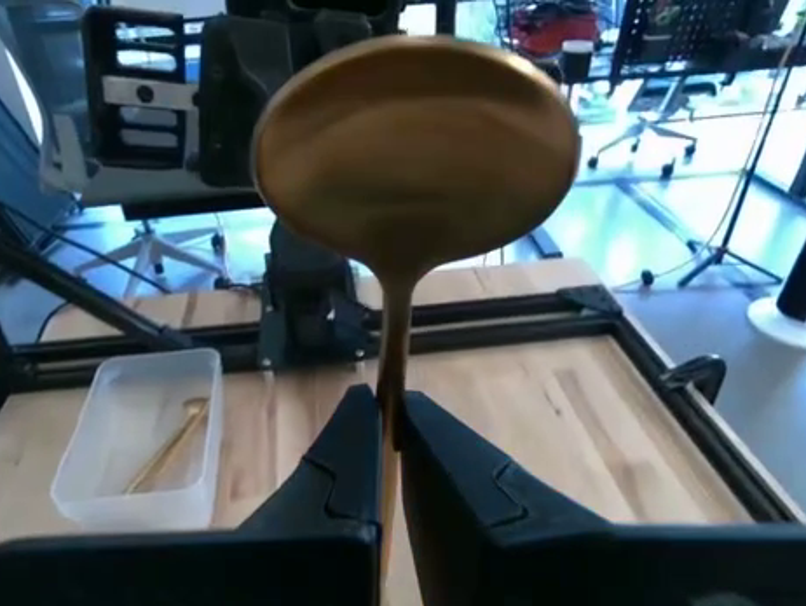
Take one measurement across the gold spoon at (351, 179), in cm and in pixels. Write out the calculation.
Physical size ≈ 3.9 cm
Endpoints: (261, 117), (465, 258)
Apparent size = √((465 − 261)² + (258 − 117)²) = 248 px
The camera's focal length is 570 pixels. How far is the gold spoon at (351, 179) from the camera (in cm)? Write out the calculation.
Distance = focal length × physical size ÷ apparent size = 570 × 3.9 ÷ 248 = 9.0 cm
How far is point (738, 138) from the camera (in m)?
3.252
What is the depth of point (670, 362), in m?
0.614
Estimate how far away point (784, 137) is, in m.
3.242
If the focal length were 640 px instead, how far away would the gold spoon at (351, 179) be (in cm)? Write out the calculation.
Distance = focal length × physical size ÷ apparent size = 640 × 3.9 ÷ 248 = 10.1 cm
